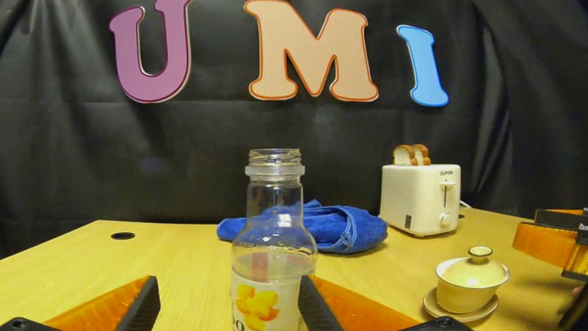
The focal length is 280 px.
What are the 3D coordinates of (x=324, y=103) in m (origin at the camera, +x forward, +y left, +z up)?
(0.645, -0.080, 0.170)

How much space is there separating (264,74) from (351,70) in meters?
0.228

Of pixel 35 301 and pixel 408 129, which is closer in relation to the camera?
pixel 35 301

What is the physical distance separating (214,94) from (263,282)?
53.1 centimetres

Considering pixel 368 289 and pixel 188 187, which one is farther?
pixel 188 187

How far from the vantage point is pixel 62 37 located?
433mm

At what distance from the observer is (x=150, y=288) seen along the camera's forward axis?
104 mm

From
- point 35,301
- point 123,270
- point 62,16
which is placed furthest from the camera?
point 62,16

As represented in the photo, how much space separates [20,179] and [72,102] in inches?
10.64

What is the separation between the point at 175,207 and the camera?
1.913 ft

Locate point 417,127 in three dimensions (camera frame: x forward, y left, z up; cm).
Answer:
(70.1, -35.4, 11.6)

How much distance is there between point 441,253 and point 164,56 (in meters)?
0.740

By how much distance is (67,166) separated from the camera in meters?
0.486

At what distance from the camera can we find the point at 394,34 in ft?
2.229

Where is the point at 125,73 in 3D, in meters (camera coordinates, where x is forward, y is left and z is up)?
(0.518, 0.388, 0.259)

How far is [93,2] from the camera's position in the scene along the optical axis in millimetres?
461

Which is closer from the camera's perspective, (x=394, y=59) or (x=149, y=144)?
(x=149, y=144)

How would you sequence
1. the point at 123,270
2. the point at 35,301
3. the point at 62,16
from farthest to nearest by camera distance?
the point at 62,16
the point at 123,270
the point at 35,301

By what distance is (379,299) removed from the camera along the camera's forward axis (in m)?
0.268

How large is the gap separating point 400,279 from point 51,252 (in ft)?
1.859

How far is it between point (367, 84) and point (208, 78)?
15.73 inches

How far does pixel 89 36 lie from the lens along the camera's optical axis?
47.2 centimetres

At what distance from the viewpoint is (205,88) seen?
1.876 ft
